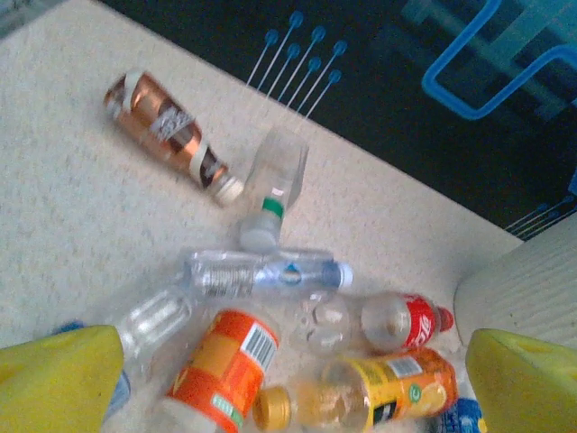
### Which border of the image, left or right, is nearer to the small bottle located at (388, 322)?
right

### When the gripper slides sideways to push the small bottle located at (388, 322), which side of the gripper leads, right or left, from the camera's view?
right

